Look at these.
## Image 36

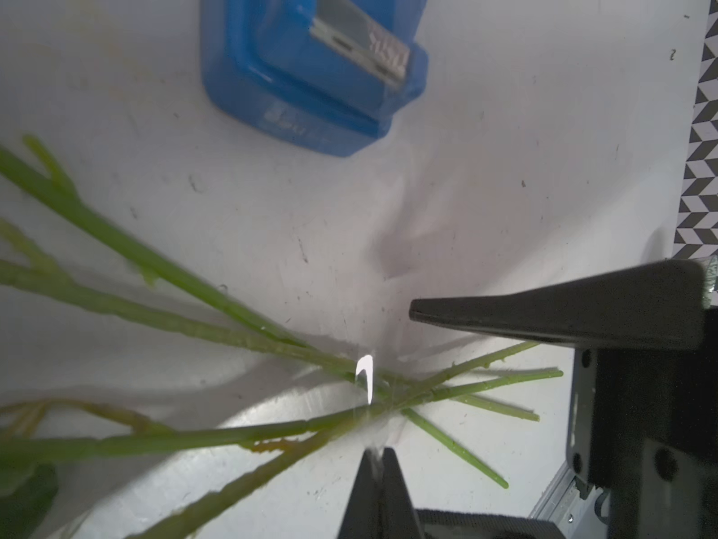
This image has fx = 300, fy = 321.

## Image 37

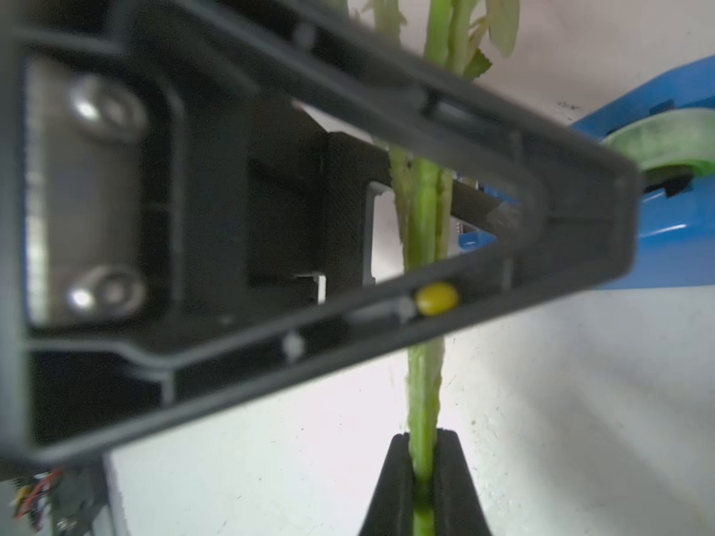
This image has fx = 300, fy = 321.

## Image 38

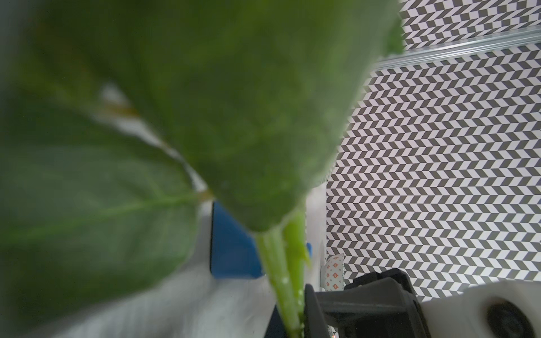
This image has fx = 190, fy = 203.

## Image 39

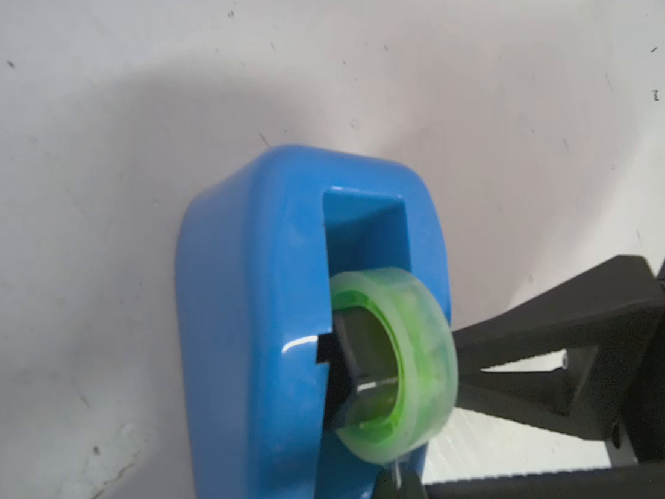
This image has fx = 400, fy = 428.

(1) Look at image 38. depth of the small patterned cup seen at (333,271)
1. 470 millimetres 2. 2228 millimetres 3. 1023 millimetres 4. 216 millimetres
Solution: 1
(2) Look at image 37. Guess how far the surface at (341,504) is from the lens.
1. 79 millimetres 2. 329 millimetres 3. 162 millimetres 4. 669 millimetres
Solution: 3
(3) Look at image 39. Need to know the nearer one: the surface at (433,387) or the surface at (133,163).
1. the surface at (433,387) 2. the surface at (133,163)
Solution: 1
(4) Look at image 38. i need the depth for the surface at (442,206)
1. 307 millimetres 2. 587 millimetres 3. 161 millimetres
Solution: 2
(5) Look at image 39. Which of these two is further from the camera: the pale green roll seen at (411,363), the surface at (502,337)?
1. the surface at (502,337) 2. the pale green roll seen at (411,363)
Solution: 1
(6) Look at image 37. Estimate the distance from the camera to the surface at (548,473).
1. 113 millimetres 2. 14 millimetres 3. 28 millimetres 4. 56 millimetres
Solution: 1
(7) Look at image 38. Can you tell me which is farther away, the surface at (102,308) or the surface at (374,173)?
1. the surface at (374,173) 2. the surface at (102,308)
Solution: 1
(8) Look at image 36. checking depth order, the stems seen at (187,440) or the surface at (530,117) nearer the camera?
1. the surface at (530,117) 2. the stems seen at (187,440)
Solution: 2
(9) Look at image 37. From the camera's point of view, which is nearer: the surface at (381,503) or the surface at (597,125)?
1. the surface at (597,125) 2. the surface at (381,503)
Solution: 2
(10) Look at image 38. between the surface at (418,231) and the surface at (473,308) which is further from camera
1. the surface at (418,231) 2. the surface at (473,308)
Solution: 1
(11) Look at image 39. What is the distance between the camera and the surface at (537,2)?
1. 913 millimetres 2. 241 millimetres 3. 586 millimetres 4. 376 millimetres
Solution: 2
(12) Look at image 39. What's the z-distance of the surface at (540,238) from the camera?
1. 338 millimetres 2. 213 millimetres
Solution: 2
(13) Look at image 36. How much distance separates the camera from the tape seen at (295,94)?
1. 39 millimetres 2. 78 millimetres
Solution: 2
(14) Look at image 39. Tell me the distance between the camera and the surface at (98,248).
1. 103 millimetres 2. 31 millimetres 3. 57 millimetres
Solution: 1
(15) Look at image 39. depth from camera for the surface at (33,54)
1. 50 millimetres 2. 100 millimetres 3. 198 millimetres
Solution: 2
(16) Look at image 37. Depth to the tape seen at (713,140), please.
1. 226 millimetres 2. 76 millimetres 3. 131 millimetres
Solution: 2
